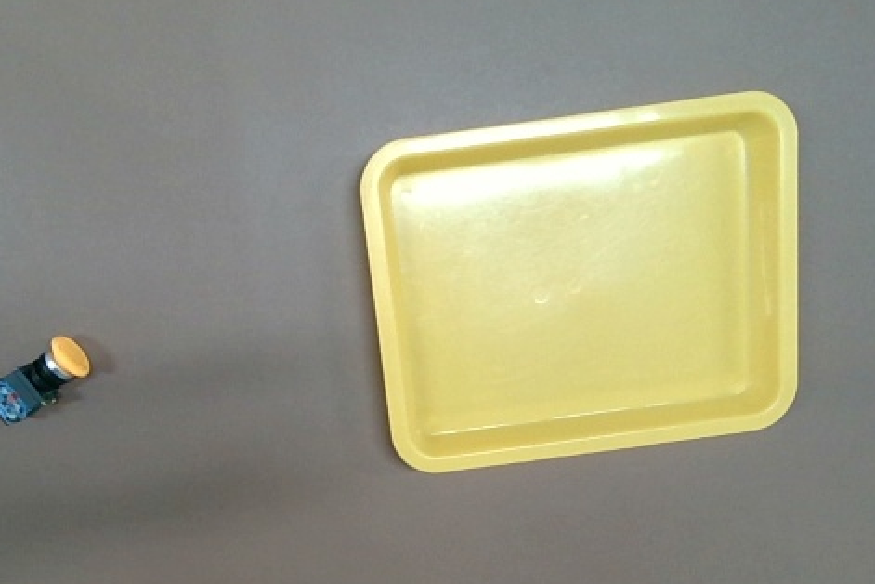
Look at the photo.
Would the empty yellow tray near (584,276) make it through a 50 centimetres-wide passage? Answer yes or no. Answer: yes
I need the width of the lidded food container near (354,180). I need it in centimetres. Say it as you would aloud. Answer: not visible
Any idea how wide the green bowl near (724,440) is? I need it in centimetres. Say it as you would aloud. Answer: not in the image
